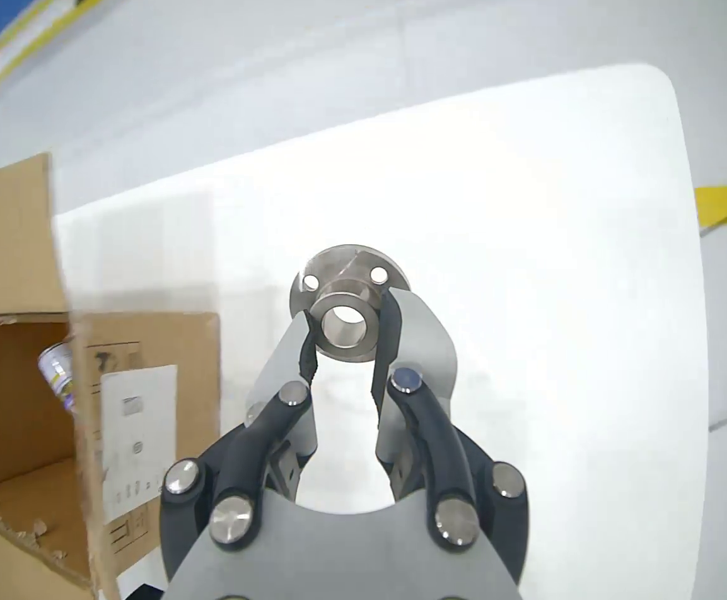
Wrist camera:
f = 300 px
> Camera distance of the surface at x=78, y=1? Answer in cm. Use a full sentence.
The surface at x=78, y=1 lies at roughly 137.8 centimeters from the camera.
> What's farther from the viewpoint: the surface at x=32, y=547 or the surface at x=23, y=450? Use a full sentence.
Of the surface at x=32, y=547 and the surface at x=23, y=450, the more distant from the viewpoint is the surface at x=23, y=450.
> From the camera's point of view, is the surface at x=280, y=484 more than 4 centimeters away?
Yes.
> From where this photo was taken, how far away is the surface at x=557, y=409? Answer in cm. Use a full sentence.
The surface at x=557, y=409 is at a depth of 26.2 centimeters.
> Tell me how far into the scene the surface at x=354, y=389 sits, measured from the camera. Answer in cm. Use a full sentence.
The range from the camera to the surface at x=354, y=389 is 31.8 centimeters.
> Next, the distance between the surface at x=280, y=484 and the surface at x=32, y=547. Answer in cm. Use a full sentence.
The segment joining the surface at x=280, y=484 and the surface at x=32, y=547 has a length of 37.8 centimeters.
